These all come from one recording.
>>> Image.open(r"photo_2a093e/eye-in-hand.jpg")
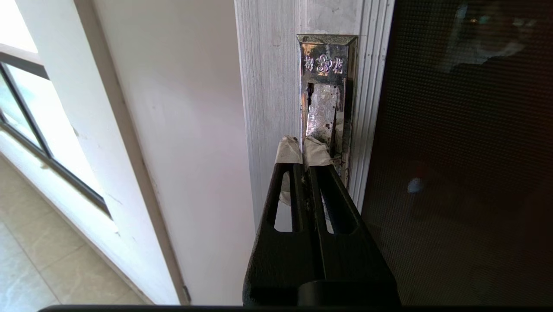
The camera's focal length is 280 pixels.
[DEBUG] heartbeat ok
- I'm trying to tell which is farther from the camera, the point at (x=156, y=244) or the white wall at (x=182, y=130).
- The point at (x=156, y=244)
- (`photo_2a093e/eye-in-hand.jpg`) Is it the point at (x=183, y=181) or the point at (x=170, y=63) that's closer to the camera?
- The point at (x=170, y=63)
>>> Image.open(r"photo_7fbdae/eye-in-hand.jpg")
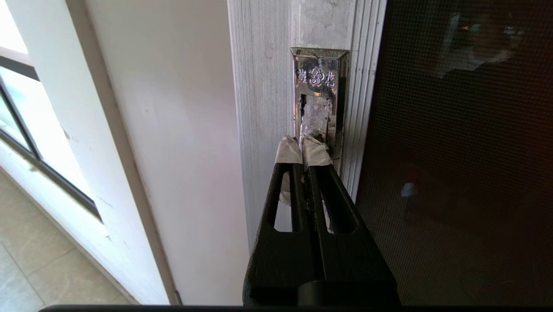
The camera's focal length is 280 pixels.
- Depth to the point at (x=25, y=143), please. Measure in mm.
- Roughly 1778 millimetres
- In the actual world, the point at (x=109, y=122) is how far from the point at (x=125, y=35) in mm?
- Roughly 272 millimetres
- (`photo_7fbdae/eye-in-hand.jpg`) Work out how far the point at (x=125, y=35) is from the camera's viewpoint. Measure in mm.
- Roughly 499 millimetres
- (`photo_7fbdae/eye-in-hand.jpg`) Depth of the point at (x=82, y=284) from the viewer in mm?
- Roughly 1618 millimetres
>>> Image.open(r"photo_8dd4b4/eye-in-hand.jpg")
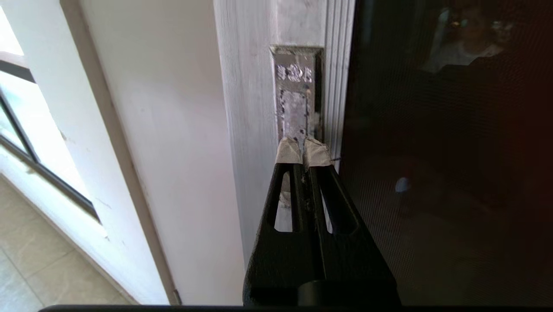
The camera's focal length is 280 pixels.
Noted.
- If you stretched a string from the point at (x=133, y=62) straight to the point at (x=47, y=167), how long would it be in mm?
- Roughly 1577 millimetres
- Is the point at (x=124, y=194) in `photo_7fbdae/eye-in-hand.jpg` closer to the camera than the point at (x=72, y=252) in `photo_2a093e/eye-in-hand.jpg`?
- Yes
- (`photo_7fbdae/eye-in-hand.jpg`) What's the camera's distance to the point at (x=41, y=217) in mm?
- Roughly 1966 millimetres
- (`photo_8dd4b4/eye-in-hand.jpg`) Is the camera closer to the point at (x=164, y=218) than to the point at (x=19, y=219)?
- Yes
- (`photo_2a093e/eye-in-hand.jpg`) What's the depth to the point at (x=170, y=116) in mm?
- Roughly 558 millimetres
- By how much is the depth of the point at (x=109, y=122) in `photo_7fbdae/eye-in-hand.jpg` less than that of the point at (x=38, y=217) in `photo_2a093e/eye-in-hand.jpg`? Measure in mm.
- 1298 millimetres
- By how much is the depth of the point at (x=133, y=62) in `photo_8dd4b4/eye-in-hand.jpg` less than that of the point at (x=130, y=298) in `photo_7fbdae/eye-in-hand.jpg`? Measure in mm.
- 1021 millimetres
